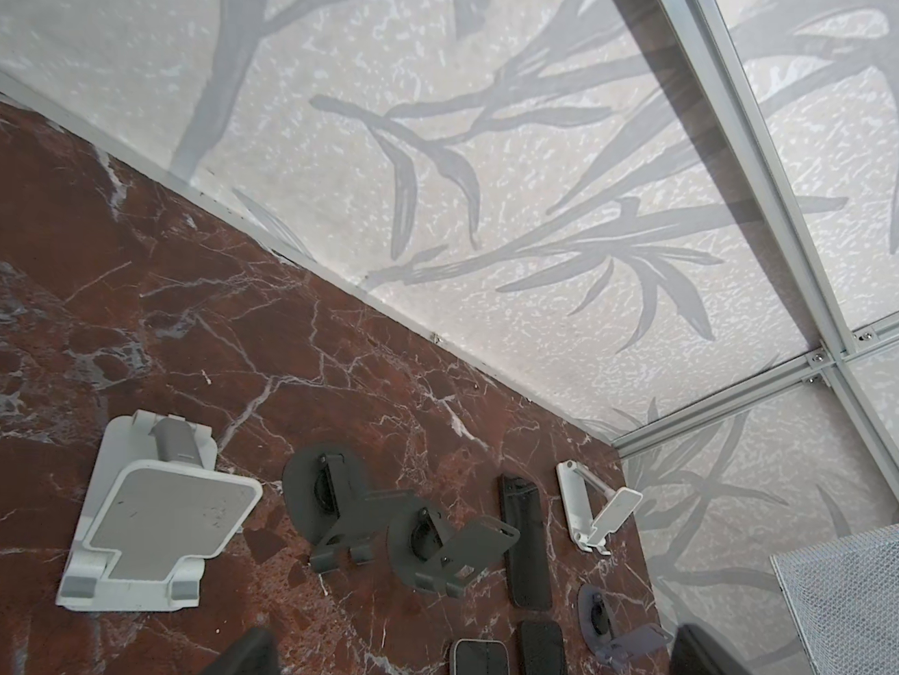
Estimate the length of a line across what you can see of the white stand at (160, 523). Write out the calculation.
Physical size ≈ 8.9 cm
Endpoints: (84, 501), (226, 543)
Size in the image = √((226 − 84)² + (543 − 501)²) = 148 px
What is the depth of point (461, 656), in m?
0.415
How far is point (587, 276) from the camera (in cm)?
58.5
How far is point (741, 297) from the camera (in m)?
0.637
